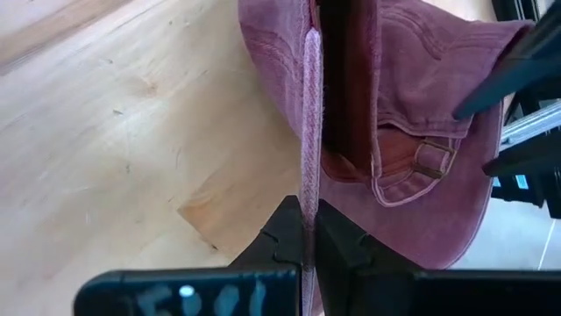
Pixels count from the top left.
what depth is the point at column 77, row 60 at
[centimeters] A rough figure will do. 12 cm, roughly.
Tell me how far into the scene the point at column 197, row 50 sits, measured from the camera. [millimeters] The depth is 149 mm.
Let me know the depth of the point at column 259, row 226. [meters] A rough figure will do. 0.17 m.
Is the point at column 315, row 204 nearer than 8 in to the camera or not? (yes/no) yes
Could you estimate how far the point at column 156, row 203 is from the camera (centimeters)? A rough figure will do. Around 14 cm.
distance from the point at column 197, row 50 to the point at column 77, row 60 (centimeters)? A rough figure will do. I get 5 cm.
